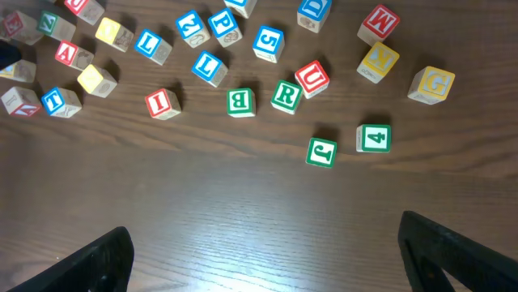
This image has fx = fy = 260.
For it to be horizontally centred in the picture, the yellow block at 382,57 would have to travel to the left.
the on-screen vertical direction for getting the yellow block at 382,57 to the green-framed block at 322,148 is down
